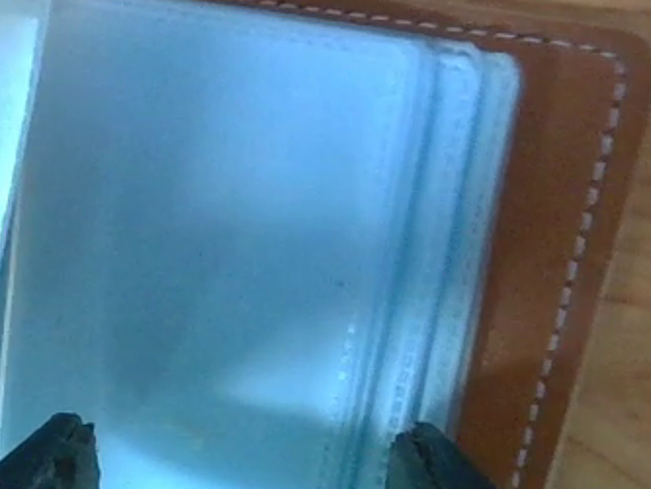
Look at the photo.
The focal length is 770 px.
The scene depth at the surface at (245,251) is 10.3cm.
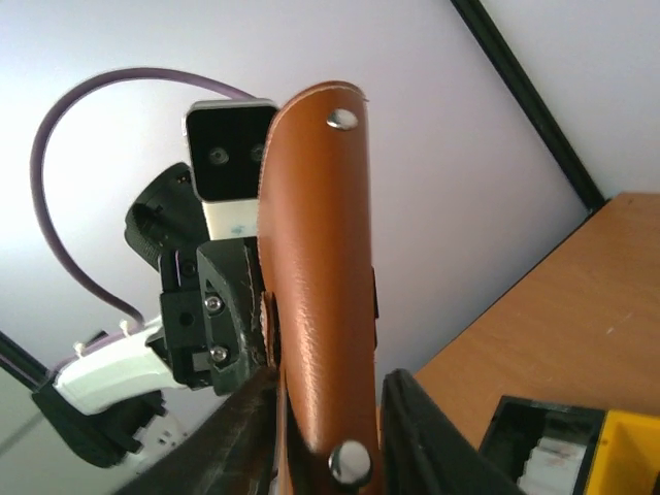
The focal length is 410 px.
The scene depth at the surface at (474,128) is 78.5cm.
